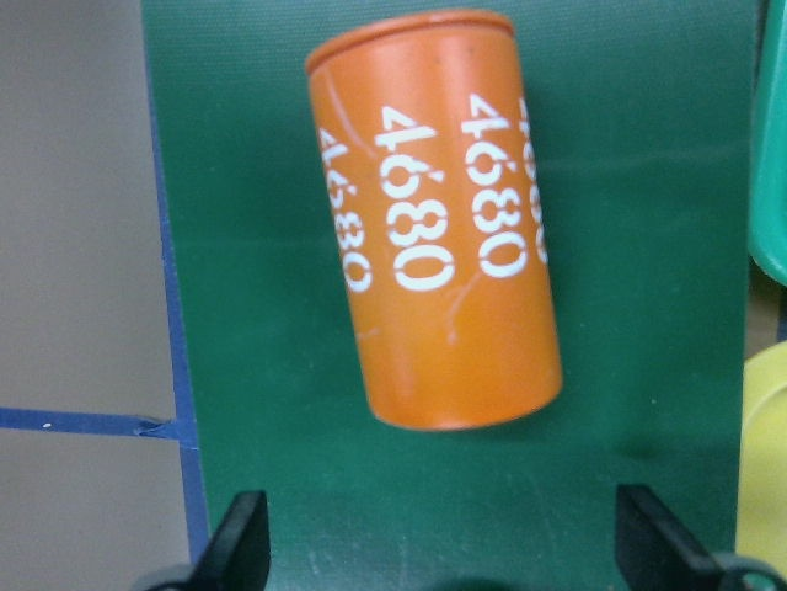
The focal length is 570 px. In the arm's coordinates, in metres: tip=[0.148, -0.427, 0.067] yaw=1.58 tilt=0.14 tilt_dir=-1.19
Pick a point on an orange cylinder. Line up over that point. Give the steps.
Orange cylinder: pixel (422, 122)
Spot straight below the gripper: (439, 503)
Offset right in the image ≈ 0.000 m
Offset up in the image ≈ 0.099 m
Image right, in the arm's axes = (cos(yaw), sin(yaw)) = (cos(1.58), sin(1.58)) = (-0.009, 1.000)
Image up, in the arm's axes = (-sin(yaw), cos(yaw)) = (-1.000, -0.009)
Move = offset right × image right + offset up × image up = 0.000 × (-0.009, 1.000) + 0.099 × (-1.000, -0.009) = (-0.099, -0.001) m
Target = tip + move = (0.148, -0.427) + (-0.099, -0.001) = (0.049, -0.428) m
Distance to move = √((-0.099)² + (-0.001)²) = 0.099 m
Already lined up (within 0.02 m)? 0.099 ≥ 0.02, so no
